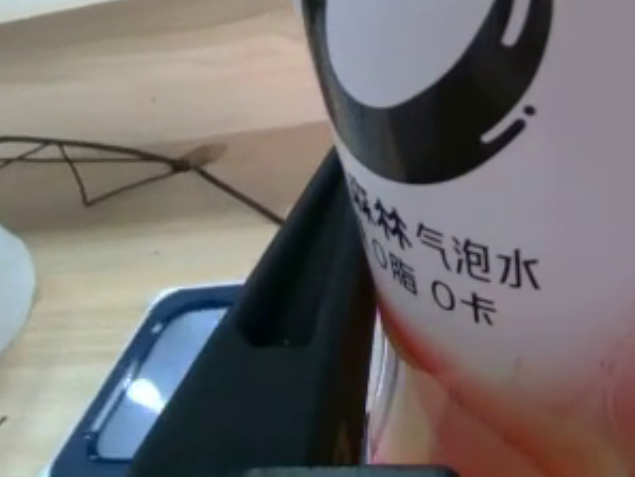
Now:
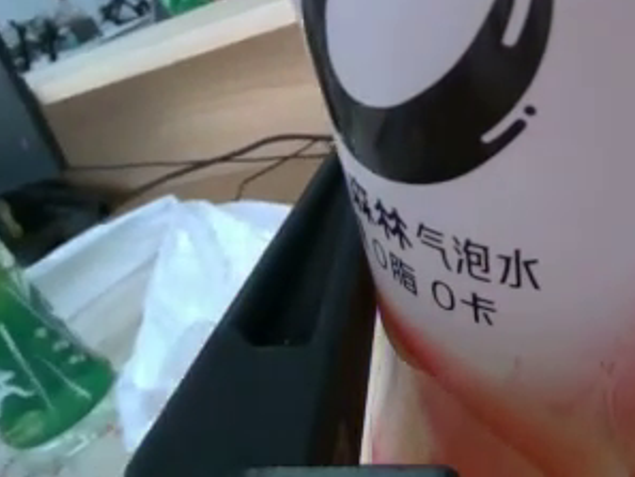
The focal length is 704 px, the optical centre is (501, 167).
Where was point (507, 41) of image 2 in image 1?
on the gripper
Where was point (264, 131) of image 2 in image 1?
out of view
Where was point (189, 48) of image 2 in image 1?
out of view
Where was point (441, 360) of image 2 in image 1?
on the gripper
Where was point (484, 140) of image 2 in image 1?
on the gripper
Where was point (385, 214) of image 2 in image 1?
on the gripper
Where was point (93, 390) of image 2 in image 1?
out of view
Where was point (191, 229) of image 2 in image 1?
out of view
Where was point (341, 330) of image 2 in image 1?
on the gripper
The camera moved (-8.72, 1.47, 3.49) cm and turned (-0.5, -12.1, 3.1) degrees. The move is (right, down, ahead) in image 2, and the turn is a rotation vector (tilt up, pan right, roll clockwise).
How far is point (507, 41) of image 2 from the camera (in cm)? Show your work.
Same point in image 1: it moves with the camera, so can't triangulate
Depth ≈ 5.7 cm
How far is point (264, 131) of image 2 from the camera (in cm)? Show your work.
Same point in image 1: out of view, so can't triangulate
Depth ≈ 70.0 cm
